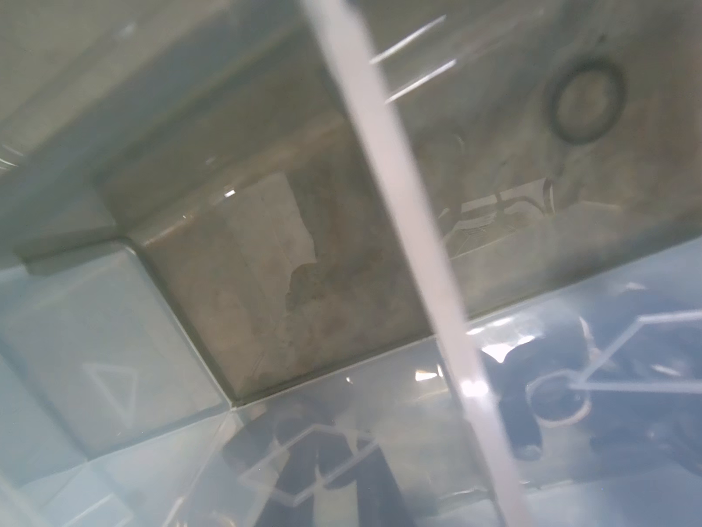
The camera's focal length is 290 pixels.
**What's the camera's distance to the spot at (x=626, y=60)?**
6.9 cm.

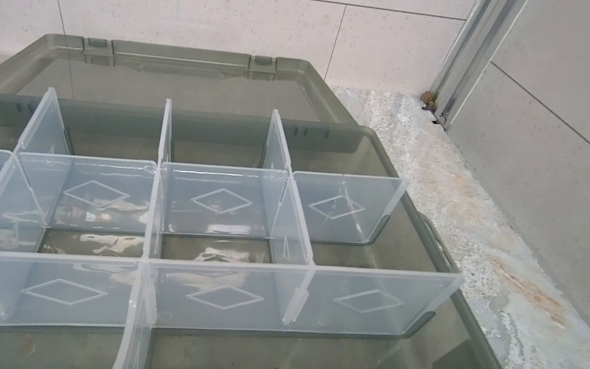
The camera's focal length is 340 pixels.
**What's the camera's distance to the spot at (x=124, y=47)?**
38.3 cm.

